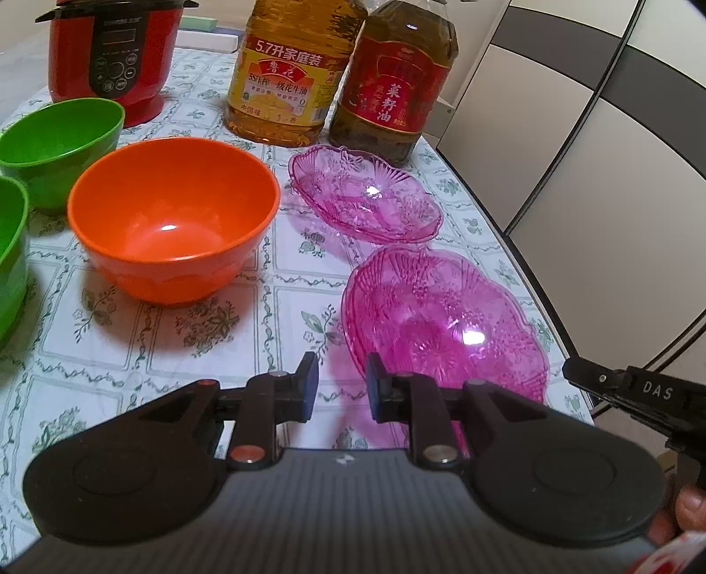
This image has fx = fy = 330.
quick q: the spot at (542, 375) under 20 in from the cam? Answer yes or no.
yes
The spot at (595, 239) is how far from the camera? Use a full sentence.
The distance between the lens and the spot at (595, 239) is 37.4 in.
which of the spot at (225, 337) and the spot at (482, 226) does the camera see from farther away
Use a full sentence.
Ranking the spot at (225, 337) and the spot at (482, 226) by depth, the farther comes out as the spot at (482, 226).
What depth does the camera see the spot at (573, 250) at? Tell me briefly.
The depth of the spot at (573, 250) is 41.3 in.
